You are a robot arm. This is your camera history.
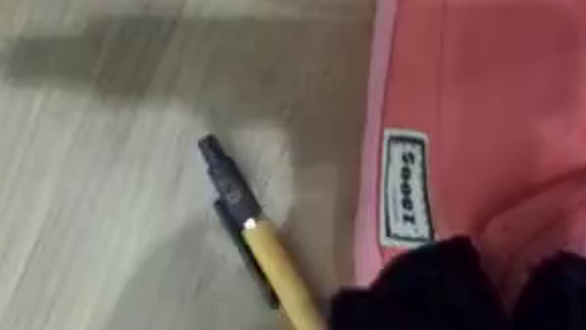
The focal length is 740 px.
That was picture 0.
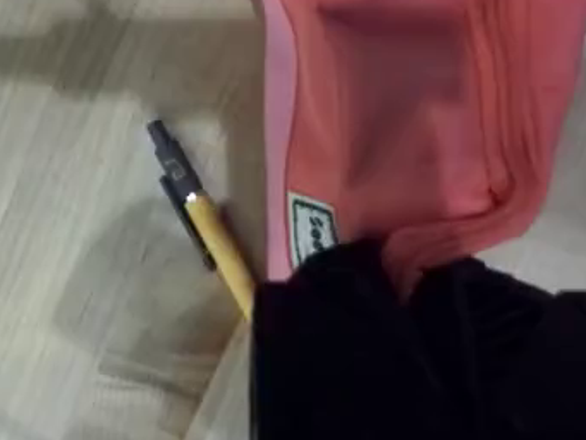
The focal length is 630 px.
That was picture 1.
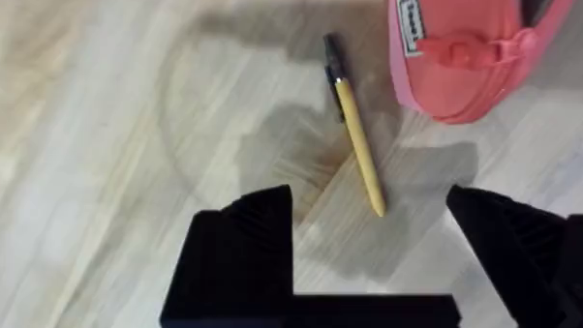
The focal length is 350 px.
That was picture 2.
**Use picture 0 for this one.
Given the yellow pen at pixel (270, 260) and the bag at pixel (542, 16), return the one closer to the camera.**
bag

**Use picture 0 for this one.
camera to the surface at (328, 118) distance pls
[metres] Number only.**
0.261

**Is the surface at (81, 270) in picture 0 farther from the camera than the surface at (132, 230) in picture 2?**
nope

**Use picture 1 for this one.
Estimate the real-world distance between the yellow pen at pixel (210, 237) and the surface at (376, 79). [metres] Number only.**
0.093

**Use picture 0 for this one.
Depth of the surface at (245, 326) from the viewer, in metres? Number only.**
0.262

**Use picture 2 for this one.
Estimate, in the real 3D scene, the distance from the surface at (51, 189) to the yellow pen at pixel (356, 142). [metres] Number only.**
0.260

